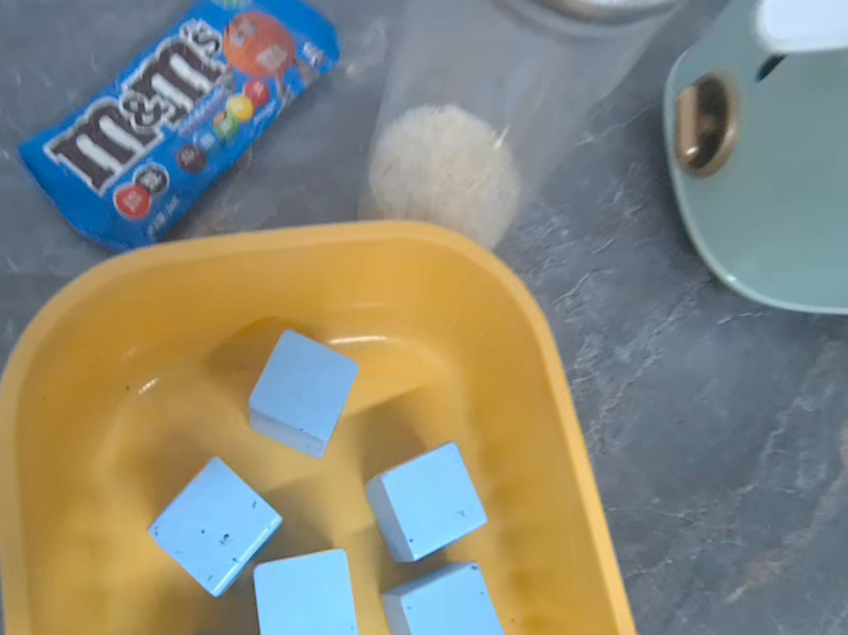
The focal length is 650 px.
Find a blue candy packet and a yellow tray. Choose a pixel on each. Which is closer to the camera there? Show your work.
Blue candy packet: at (183, 102), depth ≈ 26.4 cm
Yellow tray: at (355, 238), depth ≈ 20.6 cm
Depths: 20.6 < 26.4
Closer to the camera: yellow tray
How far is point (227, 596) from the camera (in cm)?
22.8
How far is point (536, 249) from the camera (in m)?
0.30
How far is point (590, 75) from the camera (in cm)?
16.8
